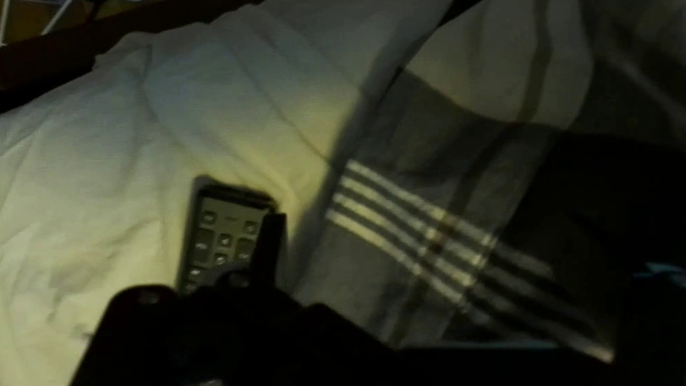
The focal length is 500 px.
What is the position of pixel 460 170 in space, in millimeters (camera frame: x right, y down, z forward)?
(59, -11, 257)

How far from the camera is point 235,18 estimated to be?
34.2 cm

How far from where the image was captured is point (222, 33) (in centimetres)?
33.0

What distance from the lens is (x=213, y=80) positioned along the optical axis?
1.032 ft

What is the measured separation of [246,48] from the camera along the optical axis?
1.047ft

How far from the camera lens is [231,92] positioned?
314 millimetres

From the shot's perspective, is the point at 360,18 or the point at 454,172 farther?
the point at 360,18

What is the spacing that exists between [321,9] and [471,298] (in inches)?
8.22

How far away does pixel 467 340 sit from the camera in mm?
236

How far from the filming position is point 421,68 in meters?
0.284

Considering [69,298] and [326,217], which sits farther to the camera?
[69,298]

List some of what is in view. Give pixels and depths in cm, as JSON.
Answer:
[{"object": "remote", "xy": [215, 229], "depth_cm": 31.1}, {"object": "comforter", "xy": [471, 149], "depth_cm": 26.1}, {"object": "sheet", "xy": [87, 197], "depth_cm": 32.5}]

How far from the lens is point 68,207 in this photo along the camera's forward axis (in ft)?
1.066

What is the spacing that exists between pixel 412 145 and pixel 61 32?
0.365 meters

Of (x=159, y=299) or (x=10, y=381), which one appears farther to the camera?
(x=10, y=381)

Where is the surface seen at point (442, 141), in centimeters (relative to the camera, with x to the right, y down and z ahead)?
(5.4, -2.8, 27.3)

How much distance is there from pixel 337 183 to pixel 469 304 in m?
0.119

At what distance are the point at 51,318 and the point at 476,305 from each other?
0.275m
